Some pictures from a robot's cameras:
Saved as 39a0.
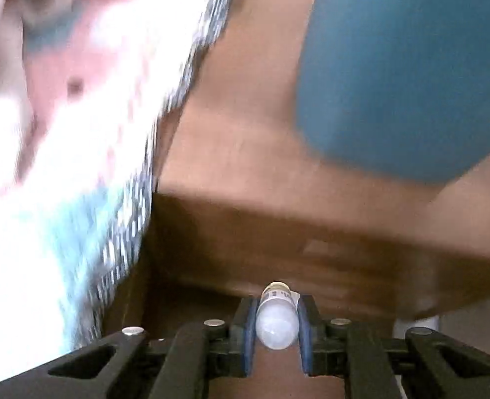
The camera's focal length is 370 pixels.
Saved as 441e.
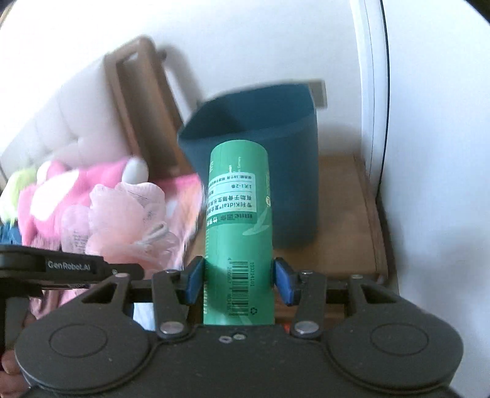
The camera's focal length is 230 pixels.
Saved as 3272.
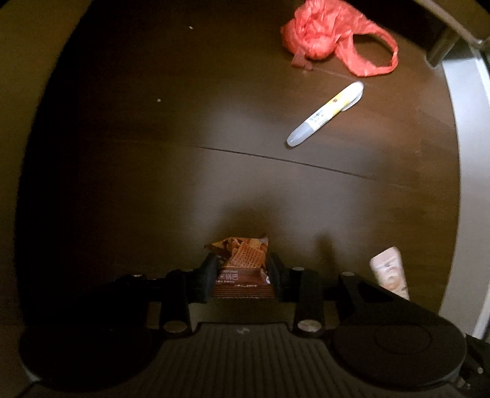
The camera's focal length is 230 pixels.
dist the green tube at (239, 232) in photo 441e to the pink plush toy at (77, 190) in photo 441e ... 65 centimeters
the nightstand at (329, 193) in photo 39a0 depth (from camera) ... 33 centimeters
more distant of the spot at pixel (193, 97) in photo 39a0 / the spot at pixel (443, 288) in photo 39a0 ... the spot at pixel (443, 288) in photo 39a0
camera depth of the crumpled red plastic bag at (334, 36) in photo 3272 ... 22 centimeters
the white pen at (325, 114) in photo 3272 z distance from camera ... 23 centimeters
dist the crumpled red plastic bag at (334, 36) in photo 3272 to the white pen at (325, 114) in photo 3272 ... 12 centimeters
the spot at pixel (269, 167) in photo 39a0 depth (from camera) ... 33 centimeters
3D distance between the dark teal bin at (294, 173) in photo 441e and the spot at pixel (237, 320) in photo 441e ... 28 centimeters
